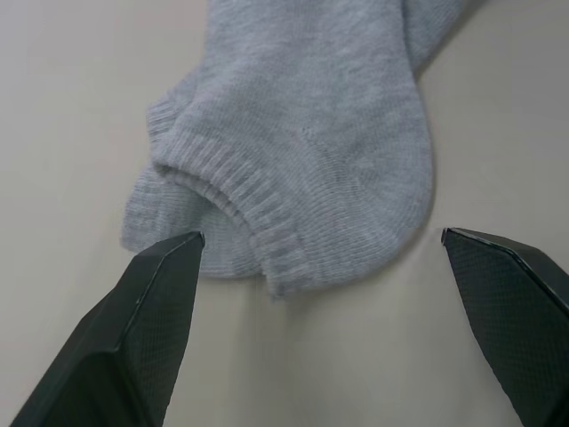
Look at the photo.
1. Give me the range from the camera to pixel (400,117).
Depth: 10.9 centimetres.
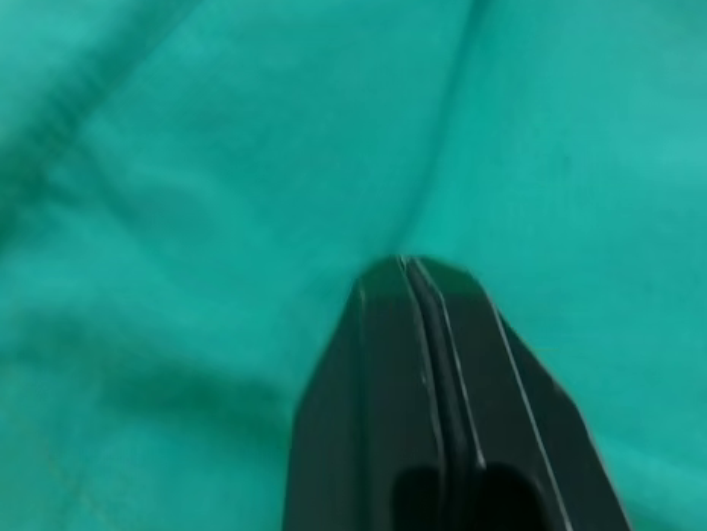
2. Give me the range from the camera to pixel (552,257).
Depth: 9.6 centimetres.
